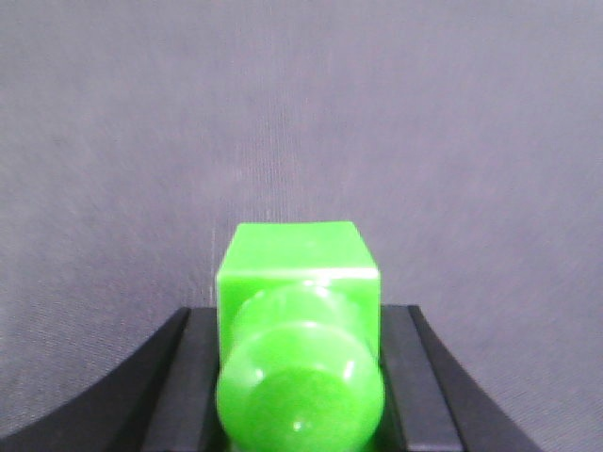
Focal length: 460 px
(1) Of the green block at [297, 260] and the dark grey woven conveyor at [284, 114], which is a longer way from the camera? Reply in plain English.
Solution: The dark grey woven conveyor is further.
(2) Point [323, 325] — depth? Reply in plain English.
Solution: Its depth is about 3.3 inches.
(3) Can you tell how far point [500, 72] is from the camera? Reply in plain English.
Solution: Roughly 15.1 inches from the viewpoint.
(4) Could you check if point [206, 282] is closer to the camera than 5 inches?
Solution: no
